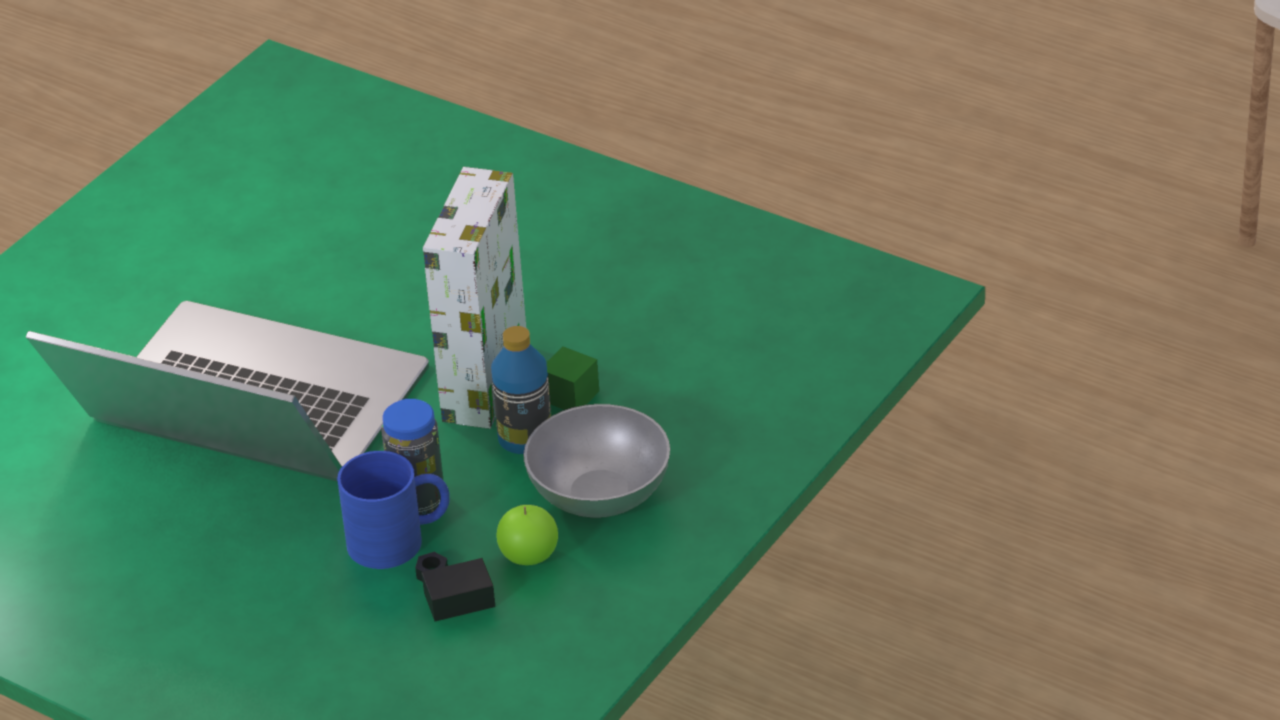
- Distance between the jar at (415, 445) and the bowl at (597, 459) please
Roughly is fine.
- 0.2m
- how far away is pixel (749, 460) from the camera in this shot
Roughly is fine.
- 3.8m
- So how far away from us is the jar at (415, 445) in this picture? Roughly is fine.
- 3.7m
- The bowl at (597, 459) — depth? Roughly is fine.
- 3.8m
- camera distance: pixel (748, 6) less than the mug at (384, 508)?
- nope
